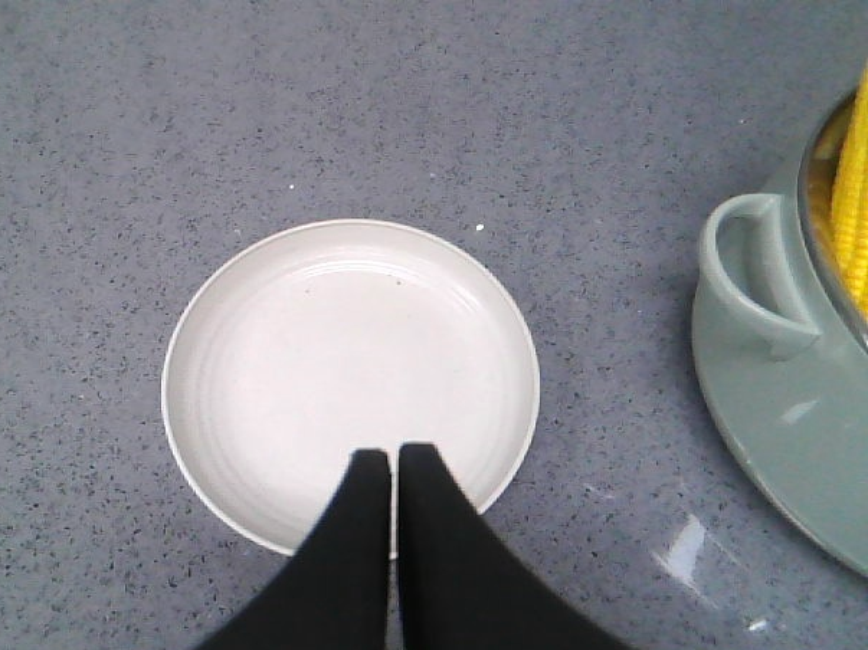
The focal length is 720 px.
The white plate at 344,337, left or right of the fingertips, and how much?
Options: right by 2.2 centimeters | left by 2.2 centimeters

left by 2.2 centimeters

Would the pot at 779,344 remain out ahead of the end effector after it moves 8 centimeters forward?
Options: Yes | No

Yes

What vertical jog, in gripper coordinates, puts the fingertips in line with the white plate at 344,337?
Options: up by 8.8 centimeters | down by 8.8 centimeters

down by 8.8 centimeters

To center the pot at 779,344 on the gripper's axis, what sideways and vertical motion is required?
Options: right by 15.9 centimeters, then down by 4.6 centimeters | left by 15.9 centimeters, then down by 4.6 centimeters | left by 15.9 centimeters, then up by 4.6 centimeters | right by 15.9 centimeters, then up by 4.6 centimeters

right by 15.9 centimeters, then down by 4.6 centimeters

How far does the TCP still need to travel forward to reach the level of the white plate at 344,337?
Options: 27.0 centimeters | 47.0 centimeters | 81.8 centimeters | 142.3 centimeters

27.0 centimeters

